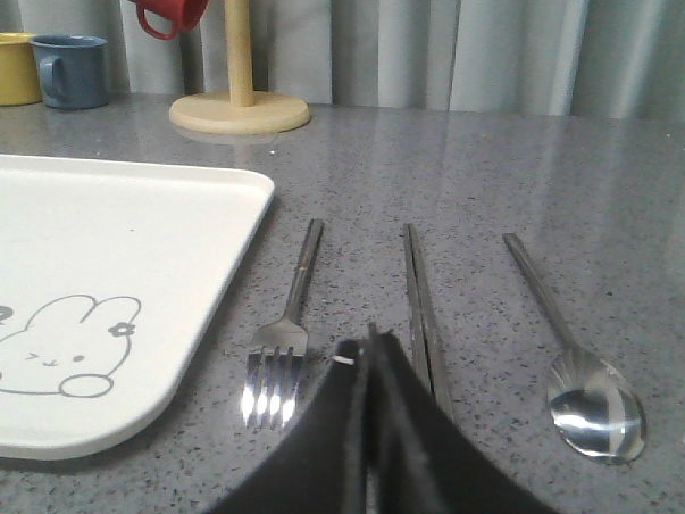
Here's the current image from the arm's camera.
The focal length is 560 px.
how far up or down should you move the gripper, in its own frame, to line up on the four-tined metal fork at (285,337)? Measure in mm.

58 down

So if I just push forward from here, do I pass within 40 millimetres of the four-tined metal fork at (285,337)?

no

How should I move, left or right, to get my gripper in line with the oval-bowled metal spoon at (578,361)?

right

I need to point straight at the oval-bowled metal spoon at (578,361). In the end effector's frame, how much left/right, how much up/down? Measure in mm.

94 right, 73 down

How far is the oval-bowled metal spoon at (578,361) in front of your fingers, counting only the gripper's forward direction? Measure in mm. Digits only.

118

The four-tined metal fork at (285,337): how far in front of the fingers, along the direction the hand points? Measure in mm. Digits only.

111

